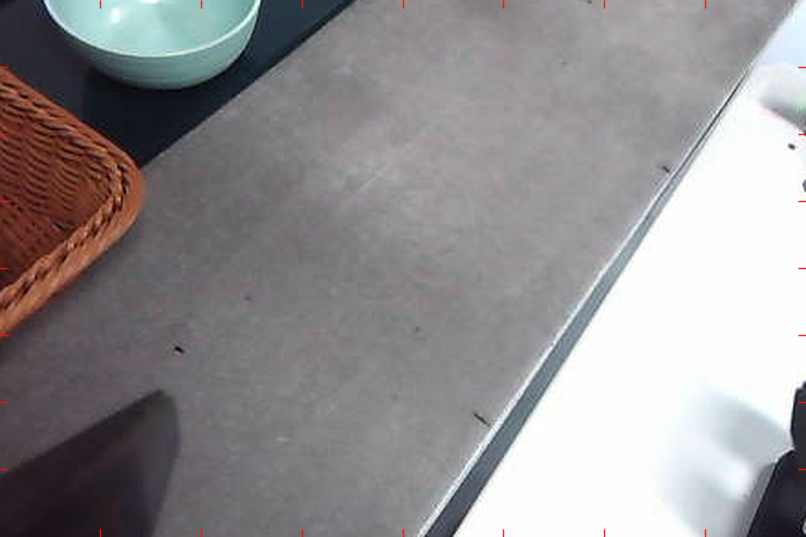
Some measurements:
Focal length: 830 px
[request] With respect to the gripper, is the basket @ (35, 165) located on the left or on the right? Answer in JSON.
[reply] {"value": "left"}
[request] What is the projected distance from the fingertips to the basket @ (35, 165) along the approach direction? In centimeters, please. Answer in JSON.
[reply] {"value_cm": 30.7}
